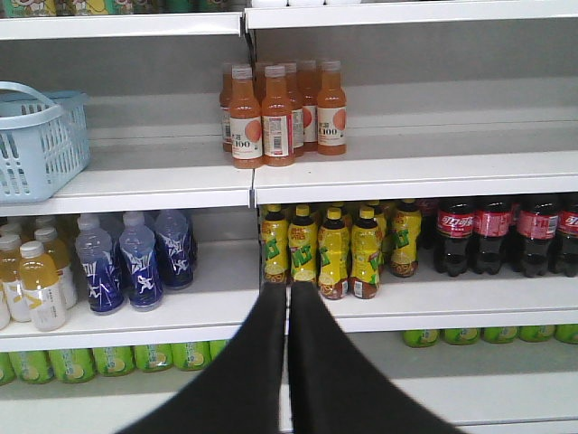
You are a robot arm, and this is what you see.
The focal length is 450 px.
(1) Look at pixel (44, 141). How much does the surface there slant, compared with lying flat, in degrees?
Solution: roughly 83 deg
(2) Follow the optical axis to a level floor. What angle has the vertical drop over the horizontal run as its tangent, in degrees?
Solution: roughly 26 deg
